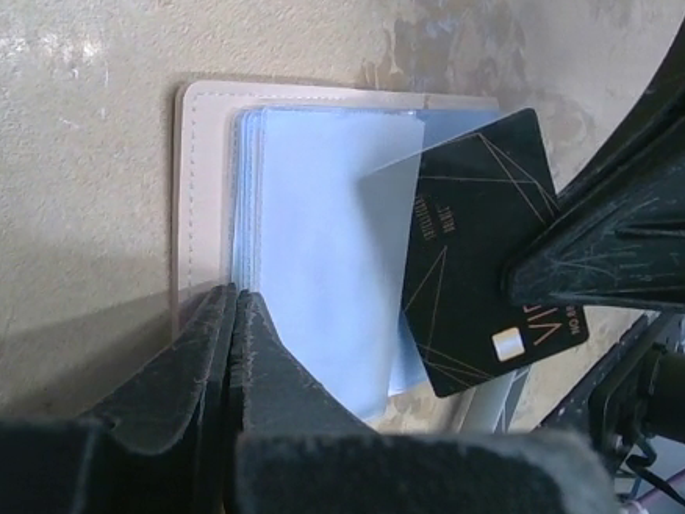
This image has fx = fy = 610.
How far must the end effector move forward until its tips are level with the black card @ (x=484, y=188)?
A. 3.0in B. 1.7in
B.
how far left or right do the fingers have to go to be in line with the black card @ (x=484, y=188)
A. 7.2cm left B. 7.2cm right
B.
